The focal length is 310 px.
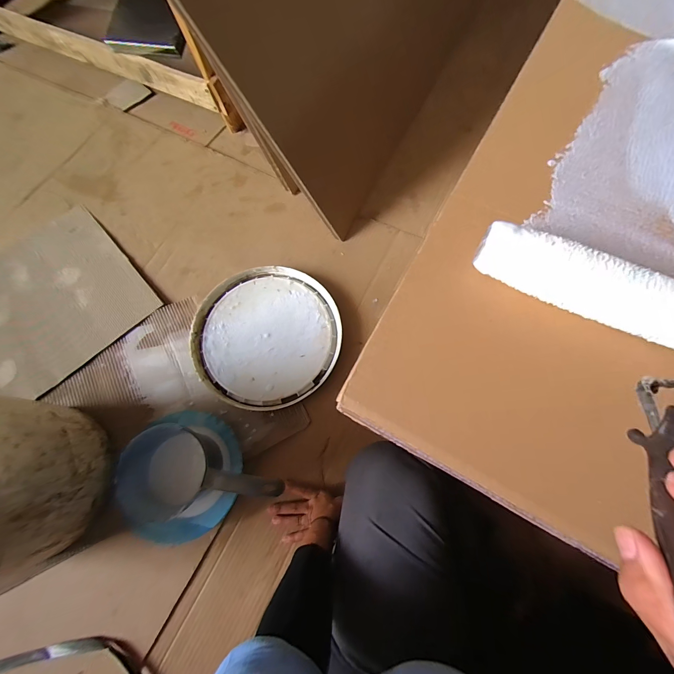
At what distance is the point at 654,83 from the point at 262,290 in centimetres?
70.5

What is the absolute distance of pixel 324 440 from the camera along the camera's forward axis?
627mm

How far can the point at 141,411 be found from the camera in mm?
631

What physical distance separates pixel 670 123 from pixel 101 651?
113.3 cm

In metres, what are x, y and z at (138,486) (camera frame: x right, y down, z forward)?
(-0.336, 0.253, 0.523)

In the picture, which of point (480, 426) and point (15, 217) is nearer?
point (480, 426)

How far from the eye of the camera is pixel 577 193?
37.9cm

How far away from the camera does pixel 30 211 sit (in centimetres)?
75.0

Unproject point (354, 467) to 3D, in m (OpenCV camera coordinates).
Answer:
(0.027, 0.205, 0.484)

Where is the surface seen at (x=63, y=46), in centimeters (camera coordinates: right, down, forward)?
(-71.8, -76.3, 81.0)

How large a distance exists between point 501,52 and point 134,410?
1395 mm

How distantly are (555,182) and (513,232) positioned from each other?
6.26 inches

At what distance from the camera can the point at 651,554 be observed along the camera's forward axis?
15.3 cm

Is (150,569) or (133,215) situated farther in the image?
(133,215)

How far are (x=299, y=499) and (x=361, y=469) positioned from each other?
0.549 ft

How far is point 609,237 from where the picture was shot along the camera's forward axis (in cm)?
36.0

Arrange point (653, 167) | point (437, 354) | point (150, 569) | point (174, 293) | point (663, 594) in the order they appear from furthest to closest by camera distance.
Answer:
point (174, 293), point (150, 569), point (653, 167), point (437, 354), point (663, 594)

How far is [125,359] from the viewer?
665mm

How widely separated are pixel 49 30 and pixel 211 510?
48.12 inches

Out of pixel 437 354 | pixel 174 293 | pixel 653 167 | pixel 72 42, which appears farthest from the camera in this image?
pixel 72 42

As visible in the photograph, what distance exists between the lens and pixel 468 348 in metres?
0.340

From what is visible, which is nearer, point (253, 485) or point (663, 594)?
point (663, 594)

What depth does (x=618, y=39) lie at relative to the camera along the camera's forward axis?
1.521 feet
